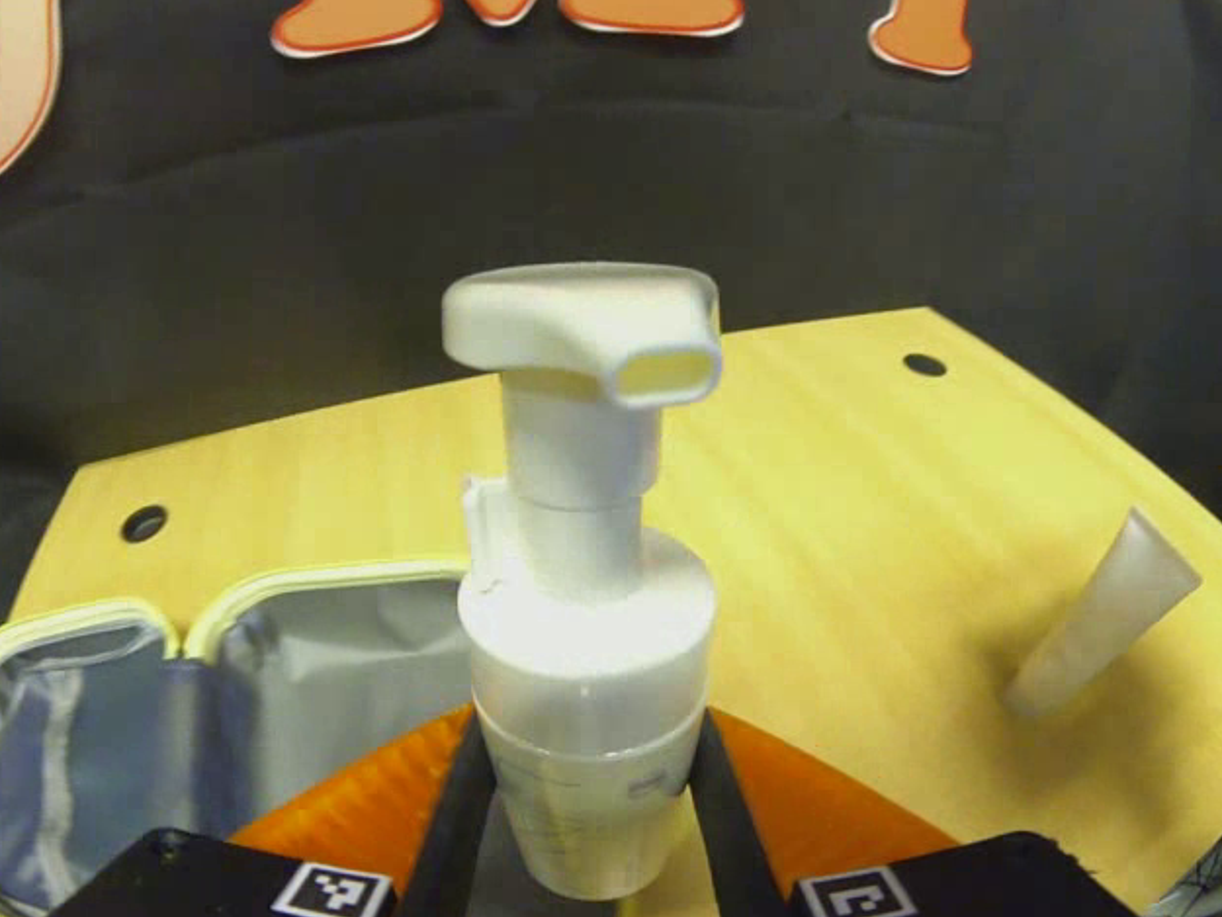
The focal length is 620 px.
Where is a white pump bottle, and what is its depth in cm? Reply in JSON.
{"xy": [579, 607], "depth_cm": 9.7}
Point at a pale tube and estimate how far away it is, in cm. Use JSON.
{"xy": [1101, 616], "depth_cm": 25.4}
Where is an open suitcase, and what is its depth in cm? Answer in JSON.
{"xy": [128, 716], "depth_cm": 29.2}
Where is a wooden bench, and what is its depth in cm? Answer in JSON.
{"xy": [871, 528], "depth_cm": 46.4}
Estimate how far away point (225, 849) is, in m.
0.063
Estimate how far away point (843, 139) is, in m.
0.539
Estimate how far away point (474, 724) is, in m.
0.131
